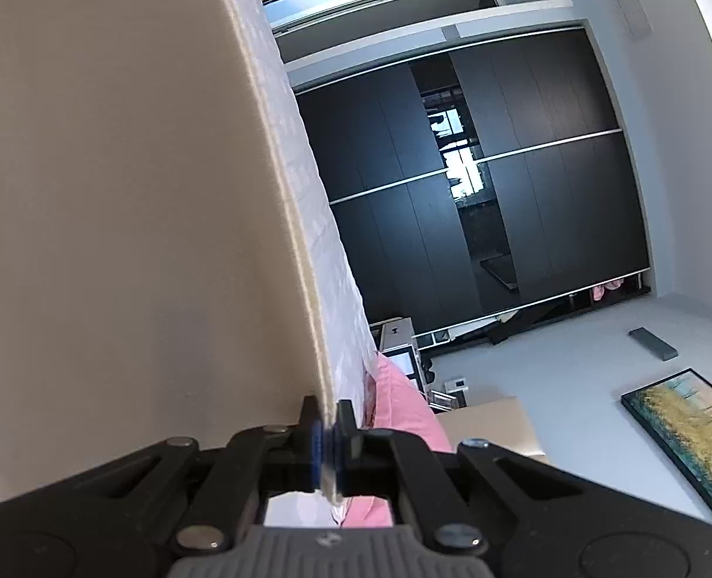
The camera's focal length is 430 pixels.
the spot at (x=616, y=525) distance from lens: 5 centimeters
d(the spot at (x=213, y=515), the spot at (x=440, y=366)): 264 centimeters
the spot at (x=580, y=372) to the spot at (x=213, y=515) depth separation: 195 centimeters
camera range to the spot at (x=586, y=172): 244 centimeters
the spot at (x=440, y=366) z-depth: 261 centimeters
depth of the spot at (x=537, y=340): 255 centimeters
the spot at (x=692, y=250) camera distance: 218 centimeters
